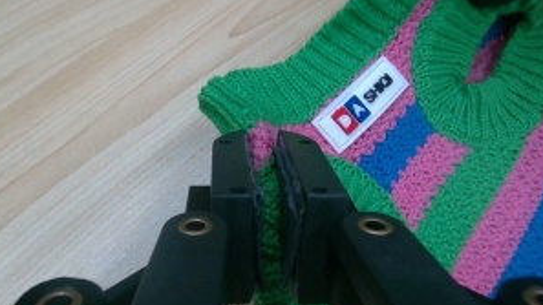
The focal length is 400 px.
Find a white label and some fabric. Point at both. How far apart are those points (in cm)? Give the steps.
White label: at (366, 97), depth ≈ 13.0 cm
Fabric: at (485, 159), depth ≈ 13.6 cm
Offset in the image plane ≈ 4.7 cm
Depth offset = 13.6 − 13.0 = 0.6 cm
Total distance = √(offset in the image plane² + depth offset²) = √(4.7² + 0.6²) = 4.7 cm
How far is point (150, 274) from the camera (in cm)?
6.2
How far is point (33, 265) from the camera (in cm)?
13.3
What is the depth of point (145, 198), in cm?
14.6
